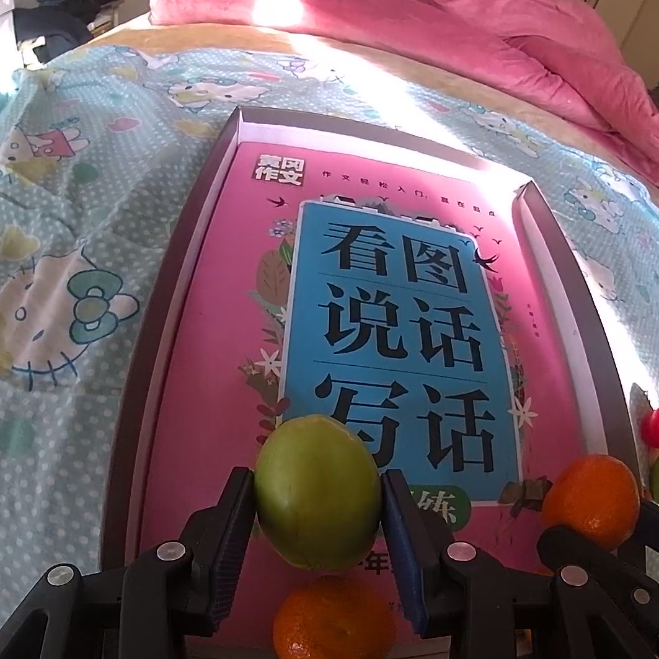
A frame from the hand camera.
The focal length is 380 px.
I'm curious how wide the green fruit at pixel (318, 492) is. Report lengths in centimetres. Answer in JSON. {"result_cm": 3.7}
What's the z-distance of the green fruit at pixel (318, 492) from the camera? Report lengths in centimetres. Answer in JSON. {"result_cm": 10.1}
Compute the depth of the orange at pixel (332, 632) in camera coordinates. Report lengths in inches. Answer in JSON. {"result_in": 3.7}
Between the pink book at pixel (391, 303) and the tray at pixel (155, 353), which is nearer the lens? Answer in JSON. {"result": "tray"}
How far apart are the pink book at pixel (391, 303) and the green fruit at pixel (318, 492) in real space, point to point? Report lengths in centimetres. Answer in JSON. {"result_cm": 11.5}
